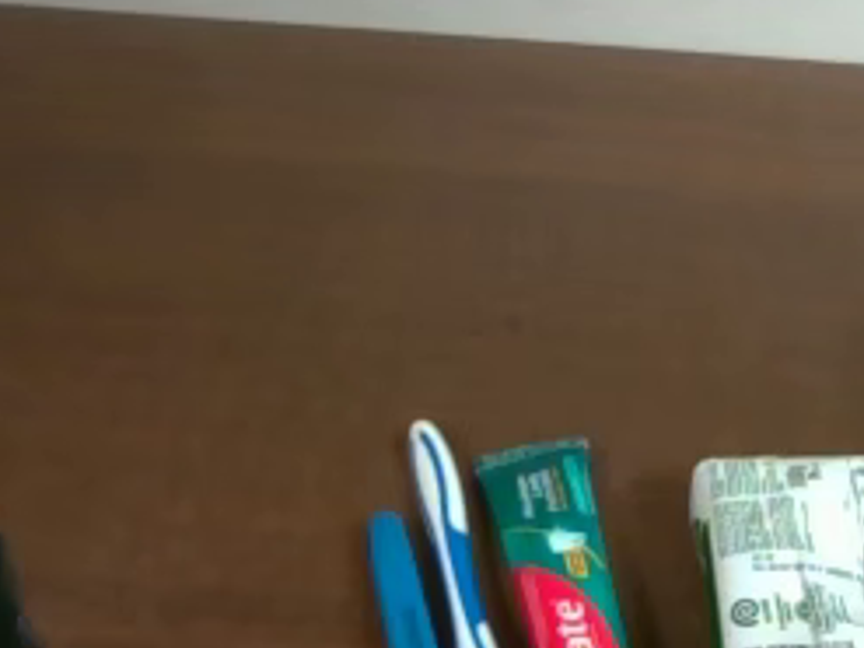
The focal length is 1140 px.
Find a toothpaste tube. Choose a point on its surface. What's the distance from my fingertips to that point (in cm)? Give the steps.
Where the fingertips would meet: at (578, 588), depth ≈ 9.5 cm
Toothpaste tube: at (533, 478), depth ≈ 32.8 cm
Forward = object depth − fingertip depth = 32.8 − 9.5 = 23.3 cm
Right of the fingertips ≈ -1.5 cm
Down from the fingertips ≈ 5.0 cm
Distance = √(forward² + right² + down²) = √(23.3² + (-1.5)² + 5.0²) = 23.9 cm
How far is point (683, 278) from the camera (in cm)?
44.0
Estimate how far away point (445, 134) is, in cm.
53.3
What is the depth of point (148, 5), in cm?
64.2
